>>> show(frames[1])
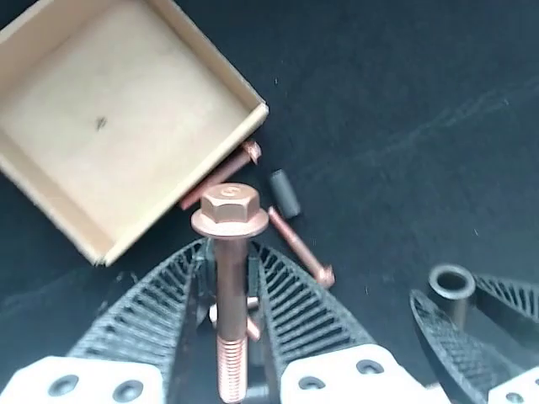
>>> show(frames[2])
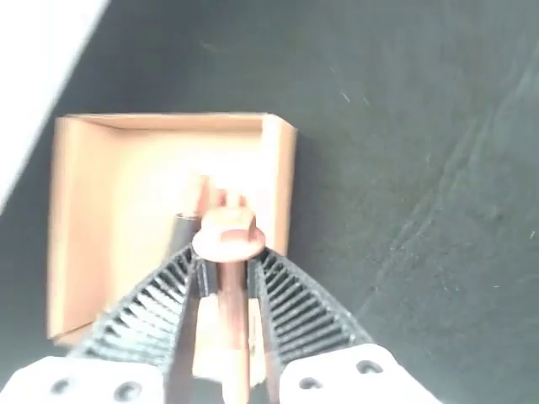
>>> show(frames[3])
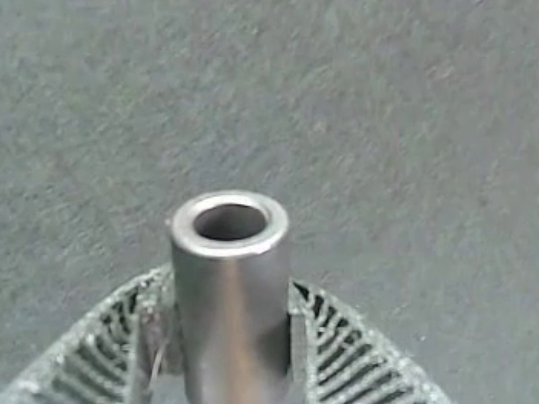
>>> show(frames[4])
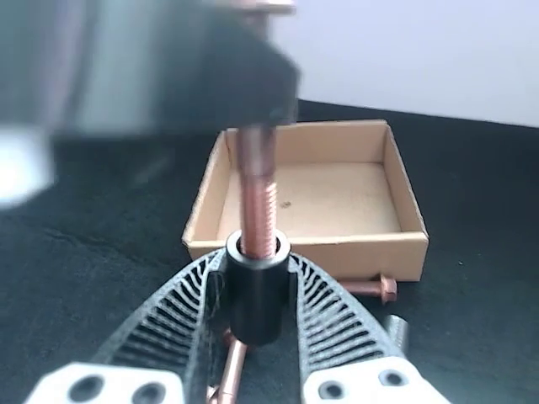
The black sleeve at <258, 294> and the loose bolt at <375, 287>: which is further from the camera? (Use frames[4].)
Measured from the camera, the farther of the black sleeve at <258, 294> and the loose bolt at <375, 287> is the loose bolt.

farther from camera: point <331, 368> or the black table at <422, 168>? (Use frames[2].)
Seen from the camera, of point <331, 368> and the black table at <422, 168> the further one is the black table at <422, 168>.

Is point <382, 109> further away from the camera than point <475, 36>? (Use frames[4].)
yes

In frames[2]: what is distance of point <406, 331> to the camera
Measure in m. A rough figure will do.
The z-distance from the camera to point <406, 331> is 0.22 meters.

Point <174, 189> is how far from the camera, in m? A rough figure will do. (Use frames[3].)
Point <174, 189> sits 0.21 meters from the camera.

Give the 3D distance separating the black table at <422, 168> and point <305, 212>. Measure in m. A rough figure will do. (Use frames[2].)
The estimated distance from point <305, 212> to the black table at <422, 168> is 0.07 meters.

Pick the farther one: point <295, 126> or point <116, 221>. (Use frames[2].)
Between point <295, 126> and point <116, 221>, the object deeper in the scene is point <116, 221>.

